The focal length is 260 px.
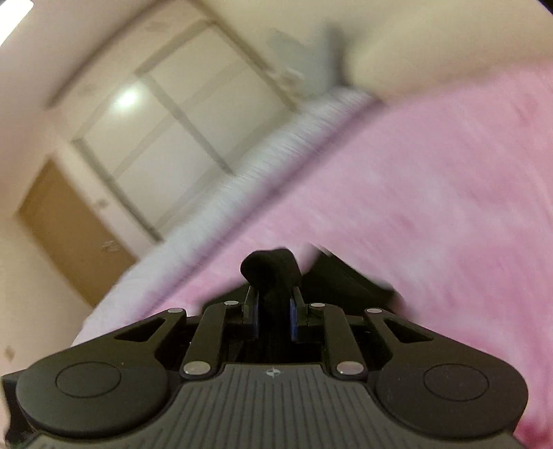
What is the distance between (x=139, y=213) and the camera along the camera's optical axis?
2.011 m

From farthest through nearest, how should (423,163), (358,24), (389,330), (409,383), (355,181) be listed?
1. (358,24)
2. (355,181)
3. (423,163)
4. (389,330)
5. (409,383)

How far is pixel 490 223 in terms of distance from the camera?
0.203 metres

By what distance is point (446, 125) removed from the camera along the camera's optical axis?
1.385ft

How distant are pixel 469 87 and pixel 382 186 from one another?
41.7cm

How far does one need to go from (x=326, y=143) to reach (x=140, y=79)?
1881mm

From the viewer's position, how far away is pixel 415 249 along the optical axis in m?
0.272

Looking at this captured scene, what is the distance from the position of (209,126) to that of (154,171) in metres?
0.584

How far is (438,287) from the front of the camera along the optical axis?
0.207m

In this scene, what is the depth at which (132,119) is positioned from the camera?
180.1 centimetres

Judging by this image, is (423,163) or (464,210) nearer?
(464,210)

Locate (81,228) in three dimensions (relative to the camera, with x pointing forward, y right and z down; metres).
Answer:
(1.908, -1.782, -0.066)

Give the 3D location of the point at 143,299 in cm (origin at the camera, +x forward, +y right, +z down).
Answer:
(90.7, -51.6, 25.0)

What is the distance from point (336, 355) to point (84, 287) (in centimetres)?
278.3

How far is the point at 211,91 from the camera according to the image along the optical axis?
186.3cm

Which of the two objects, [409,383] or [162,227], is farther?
[162,227]

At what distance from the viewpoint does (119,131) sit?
1805 mm
